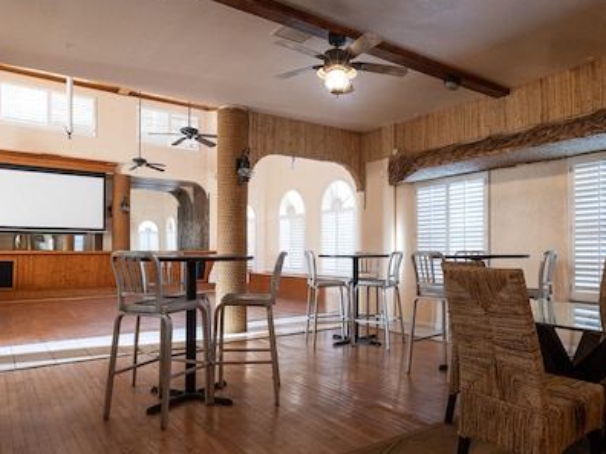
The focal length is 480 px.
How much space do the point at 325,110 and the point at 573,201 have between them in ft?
9.98

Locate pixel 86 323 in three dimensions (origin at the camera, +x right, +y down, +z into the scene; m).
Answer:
(-2.94, 1.34, 6.92)

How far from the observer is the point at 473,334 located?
197 cm

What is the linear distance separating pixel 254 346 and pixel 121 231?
7.35 metres

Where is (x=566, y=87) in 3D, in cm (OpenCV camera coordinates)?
(248, -130, 428)

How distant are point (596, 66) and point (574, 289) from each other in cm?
210

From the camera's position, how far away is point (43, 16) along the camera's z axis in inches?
148

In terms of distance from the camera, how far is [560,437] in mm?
1728

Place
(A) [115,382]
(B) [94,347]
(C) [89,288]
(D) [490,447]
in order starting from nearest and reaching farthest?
(D) [490,447] → (A) [115,382] → (B) [94,347] → (C) [89,288]

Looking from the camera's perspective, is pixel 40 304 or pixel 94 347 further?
pixel 40 304

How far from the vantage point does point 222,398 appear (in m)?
3.33

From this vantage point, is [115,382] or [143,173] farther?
[143,173]

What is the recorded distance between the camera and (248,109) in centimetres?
606

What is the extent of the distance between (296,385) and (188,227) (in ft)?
34.7

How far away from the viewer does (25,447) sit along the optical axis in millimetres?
2660

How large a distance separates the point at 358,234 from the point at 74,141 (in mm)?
6753

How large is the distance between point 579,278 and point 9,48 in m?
5.58

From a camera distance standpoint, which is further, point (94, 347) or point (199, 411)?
point (94, 347)

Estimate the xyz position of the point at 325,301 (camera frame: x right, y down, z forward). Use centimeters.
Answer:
(42, 132, 837)

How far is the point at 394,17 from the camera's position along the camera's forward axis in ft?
11.4

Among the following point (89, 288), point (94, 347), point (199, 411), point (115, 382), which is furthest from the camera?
point (89, 288)

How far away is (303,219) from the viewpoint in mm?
10659

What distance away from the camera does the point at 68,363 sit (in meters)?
4.53
